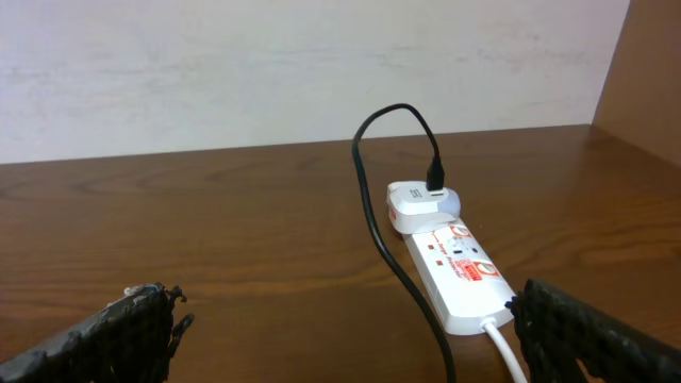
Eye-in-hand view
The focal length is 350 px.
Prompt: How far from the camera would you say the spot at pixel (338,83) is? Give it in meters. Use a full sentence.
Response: The range from the camera to the spot at pixel (338,83) is 0.579 m.

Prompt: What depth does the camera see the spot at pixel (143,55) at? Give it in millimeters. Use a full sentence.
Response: In this image, the depth of the spot at pixel (143,55) is roughly 524 mm.

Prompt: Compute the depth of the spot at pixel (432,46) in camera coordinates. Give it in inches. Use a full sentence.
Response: In camera coordinates, the spot at pixel (432,46) has a depth of 22.3 in.

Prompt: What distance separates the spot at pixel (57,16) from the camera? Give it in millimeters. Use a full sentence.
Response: From the viewpoint of this photo, the spot at pixel (57,16) is 487 mm away.

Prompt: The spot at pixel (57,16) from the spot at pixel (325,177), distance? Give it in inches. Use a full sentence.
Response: The spot at pixel (57,16) and the spot at pixel (325,177) sit about 17.5 in from each other.

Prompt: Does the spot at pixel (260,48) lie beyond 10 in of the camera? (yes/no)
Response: yes

